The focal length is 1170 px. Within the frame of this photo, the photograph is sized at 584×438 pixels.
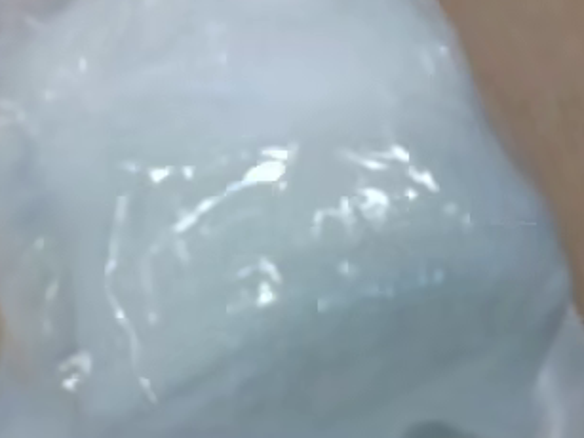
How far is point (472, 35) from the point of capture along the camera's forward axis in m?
0.156

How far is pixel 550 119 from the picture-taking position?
0.487 ft

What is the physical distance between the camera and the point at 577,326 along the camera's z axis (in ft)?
0.426

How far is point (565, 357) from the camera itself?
127mm
